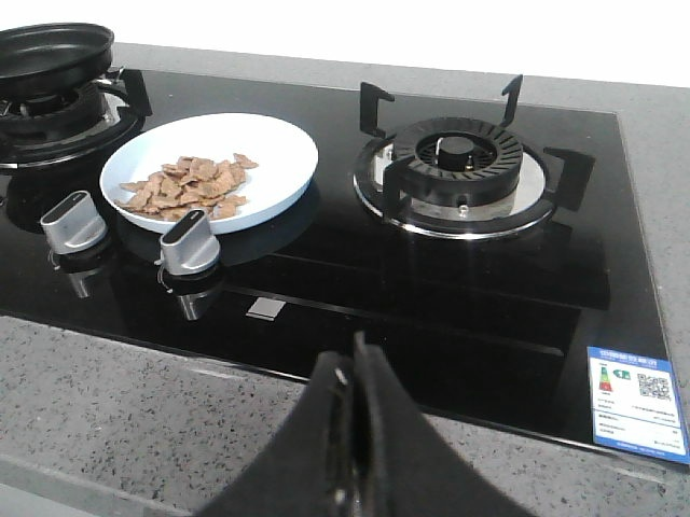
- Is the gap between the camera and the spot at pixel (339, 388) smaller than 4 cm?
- No
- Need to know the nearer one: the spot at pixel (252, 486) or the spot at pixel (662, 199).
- The spot at pixel (252, 486)
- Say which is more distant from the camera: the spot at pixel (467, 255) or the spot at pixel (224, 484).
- The spot at pixel (467, 255)
